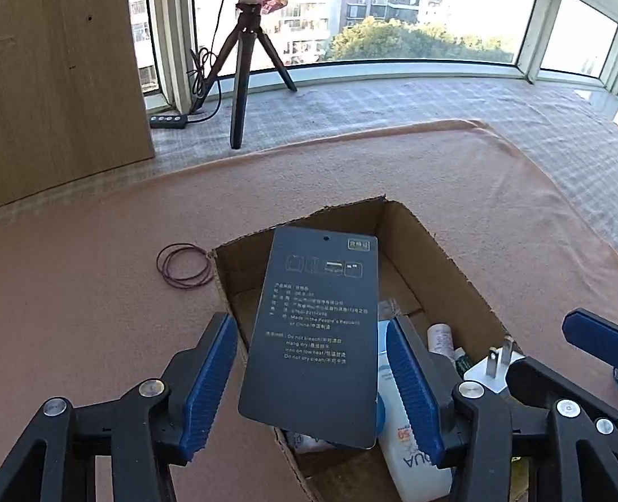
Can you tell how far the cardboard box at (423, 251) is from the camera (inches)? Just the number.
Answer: 11.2
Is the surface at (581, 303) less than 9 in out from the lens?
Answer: no
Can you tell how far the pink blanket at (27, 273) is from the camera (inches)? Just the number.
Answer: 11.7
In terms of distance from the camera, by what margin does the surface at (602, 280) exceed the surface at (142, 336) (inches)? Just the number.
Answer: 2.2
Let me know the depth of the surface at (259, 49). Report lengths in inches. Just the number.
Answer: 20.2
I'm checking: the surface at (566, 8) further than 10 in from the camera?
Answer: yes
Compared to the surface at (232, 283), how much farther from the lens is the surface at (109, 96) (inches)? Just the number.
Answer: 2.4
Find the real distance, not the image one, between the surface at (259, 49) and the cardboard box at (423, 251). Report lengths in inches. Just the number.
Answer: 17.7
